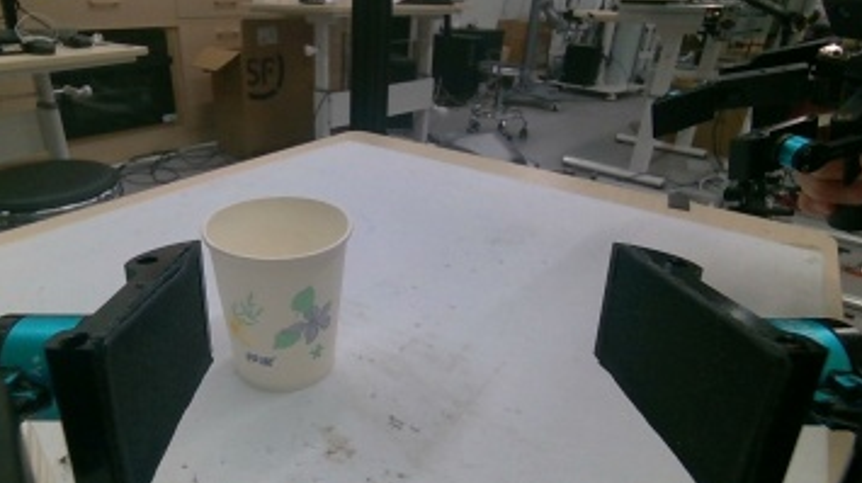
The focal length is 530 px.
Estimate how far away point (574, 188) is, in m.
0.585
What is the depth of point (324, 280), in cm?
23.7
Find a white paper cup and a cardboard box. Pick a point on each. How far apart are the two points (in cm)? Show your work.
White paper cup: at (273, 236), depth: about 27.8 cm
Cardboard box: at (261, 71), depth: about 240.9 cm
Offset in the image plane: about 95.2 cm
Depth offset = 240.9 - 27.8 = 213.1 cm
Distance = sqrt(offset in the image plane^2 + depth offset^2) = sqrt(95.2^2 + 213.1^2) = 233.4 cm
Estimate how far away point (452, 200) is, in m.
0.510
